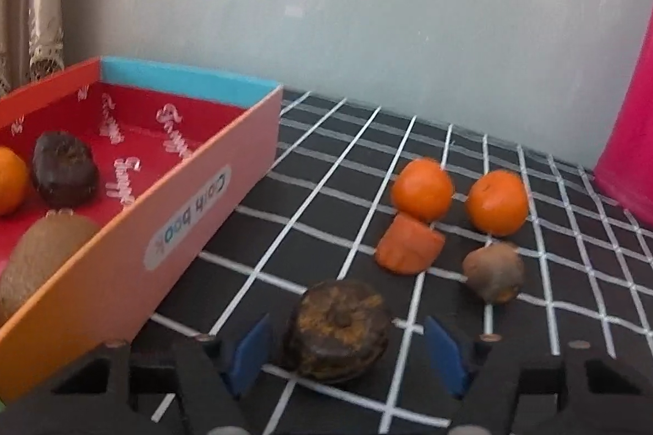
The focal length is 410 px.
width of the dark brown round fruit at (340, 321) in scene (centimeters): 4
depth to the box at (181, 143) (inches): 11
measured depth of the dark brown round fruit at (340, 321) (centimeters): 15
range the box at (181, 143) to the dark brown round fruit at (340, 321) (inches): 8
